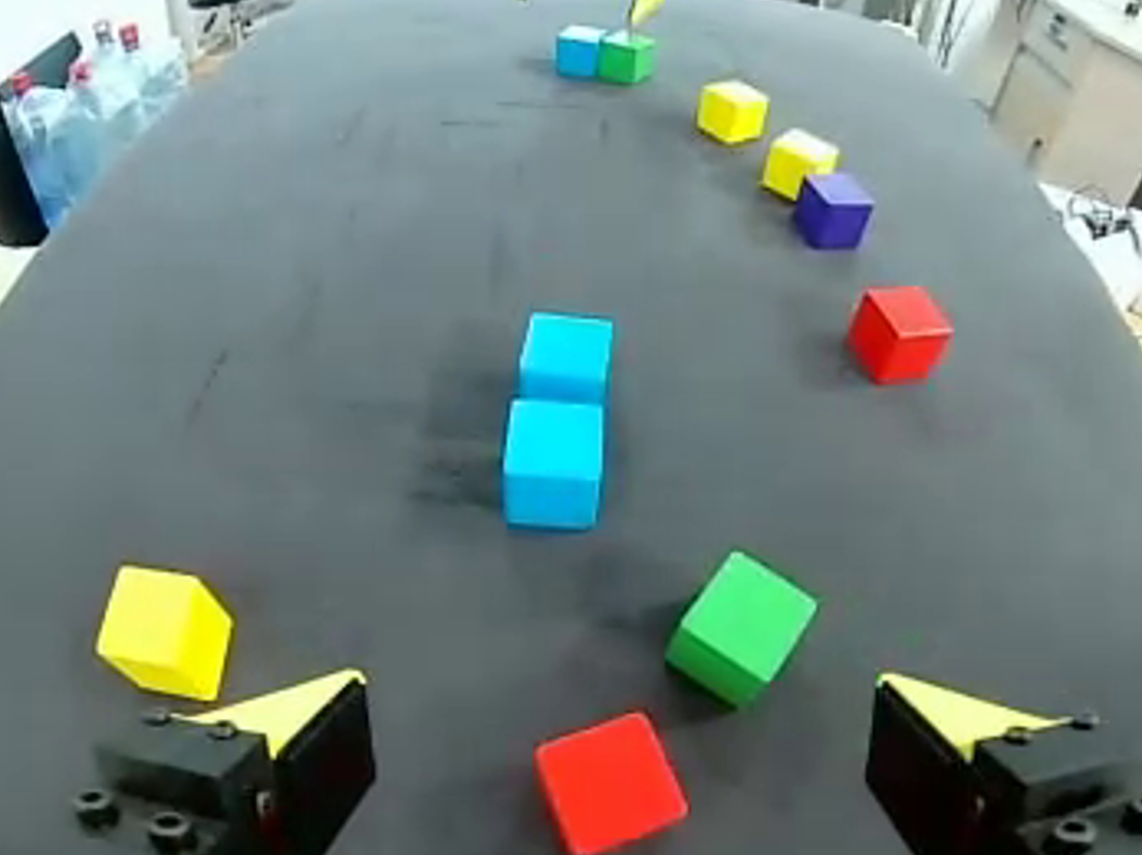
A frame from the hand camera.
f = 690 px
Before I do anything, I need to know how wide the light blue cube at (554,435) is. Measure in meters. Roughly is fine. 0.03
